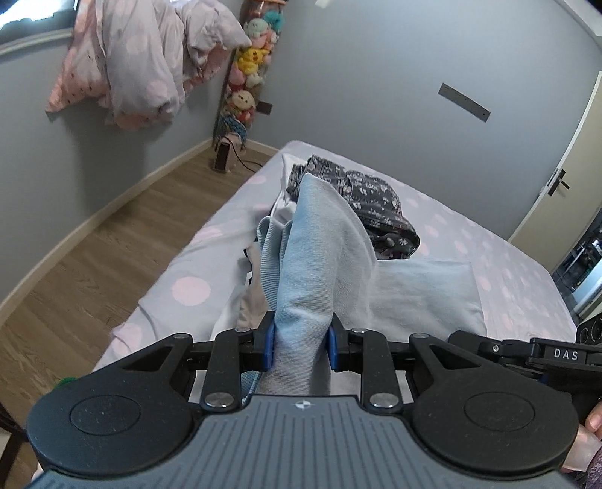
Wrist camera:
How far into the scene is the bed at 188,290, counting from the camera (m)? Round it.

0.48 m, roughly.

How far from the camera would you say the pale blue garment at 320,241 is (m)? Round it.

Roughly 0.15 m from the viewpoint.

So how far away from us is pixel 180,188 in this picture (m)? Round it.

Roughly 1.46 m.

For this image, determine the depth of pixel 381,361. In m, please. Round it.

Depth: 0.08 m.

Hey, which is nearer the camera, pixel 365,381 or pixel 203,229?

It's pixel 365,381.

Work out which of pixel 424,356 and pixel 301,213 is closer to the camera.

Pixel 424,356 is closest.

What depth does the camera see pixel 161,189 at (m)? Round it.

Somewhere near 1.40 m.

